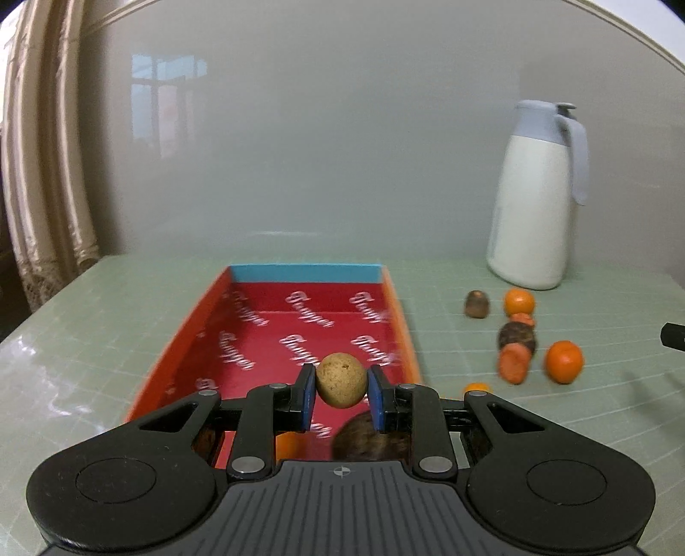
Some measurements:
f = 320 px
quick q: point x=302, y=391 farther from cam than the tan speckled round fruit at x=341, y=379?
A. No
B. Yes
A
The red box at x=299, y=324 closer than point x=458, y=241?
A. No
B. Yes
B
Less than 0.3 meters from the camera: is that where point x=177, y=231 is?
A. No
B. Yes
A
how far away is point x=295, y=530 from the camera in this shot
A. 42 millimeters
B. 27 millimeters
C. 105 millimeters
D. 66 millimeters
A
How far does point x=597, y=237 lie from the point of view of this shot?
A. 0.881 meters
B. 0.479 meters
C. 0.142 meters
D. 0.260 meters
B
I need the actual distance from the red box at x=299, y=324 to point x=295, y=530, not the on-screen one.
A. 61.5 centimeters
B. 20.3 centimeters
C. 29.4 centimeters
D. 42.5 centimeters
C
